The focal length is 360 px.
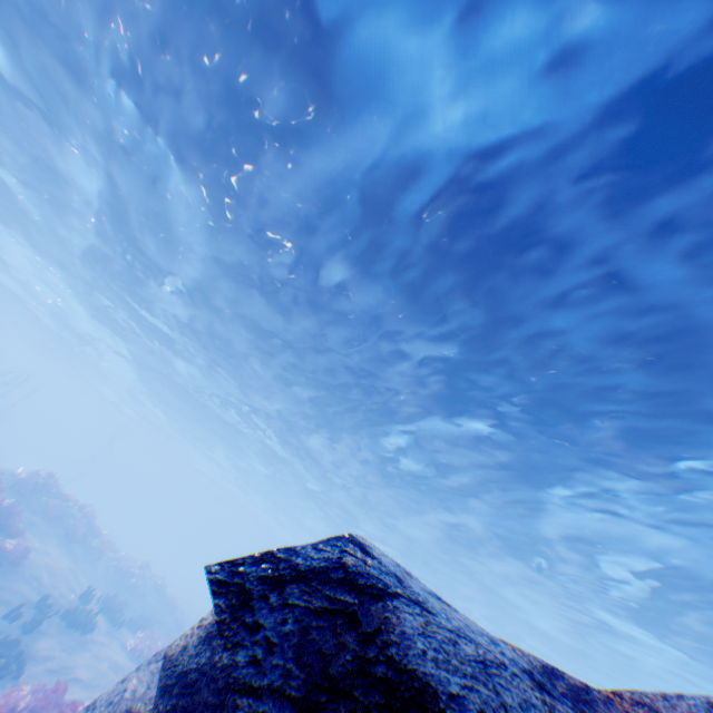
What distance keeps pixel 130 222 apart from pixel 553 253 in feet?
54.0

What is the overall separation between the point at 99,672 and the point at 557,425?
1838cm

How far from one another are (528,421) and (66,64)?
18488 mm

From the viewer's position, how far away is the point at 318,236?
10.9 metres

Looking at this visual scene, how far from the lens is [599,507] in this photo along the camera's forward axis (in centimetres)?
1365

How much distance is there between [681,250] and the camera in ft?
22.0

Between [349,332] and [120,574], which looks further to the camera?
[120,574]

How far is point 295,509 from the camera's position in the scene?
44656 millimetres

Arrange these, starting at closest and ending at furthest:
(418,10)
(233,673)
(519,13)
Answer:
(233,673), (519,13), (418,10)

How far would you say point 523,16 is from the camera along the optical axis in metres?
5.58

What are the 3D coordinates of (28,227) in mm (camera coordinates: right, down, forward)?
(-19887, -7800, 21609)

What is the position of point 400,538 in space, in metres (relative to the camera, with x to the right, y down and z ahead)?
(3.77, 15.61, 30.55)

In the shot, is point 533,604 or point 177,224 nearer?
point 177,224

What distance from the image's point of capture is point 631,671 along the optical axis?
25.7 metres

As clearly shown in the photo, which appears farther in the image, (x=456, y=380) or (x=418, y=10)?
(x=456, y=380)

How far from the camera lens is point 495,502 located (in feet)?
57.5

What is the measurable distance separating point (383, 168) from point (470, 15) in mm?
3052

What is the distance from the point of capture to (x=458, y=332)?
10.9m

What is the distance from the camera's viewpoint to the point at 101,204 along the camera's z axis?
15.6m

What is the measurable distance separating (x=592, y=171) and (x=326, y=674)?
8.21 meters

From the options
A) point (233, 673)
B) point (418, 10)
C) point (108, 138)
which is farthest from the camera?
point (108, 138)

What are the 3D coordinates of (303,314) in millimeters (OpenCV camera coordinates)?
(-2097, -1655, 14125)

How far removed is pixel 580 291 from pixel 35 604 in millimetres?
21514
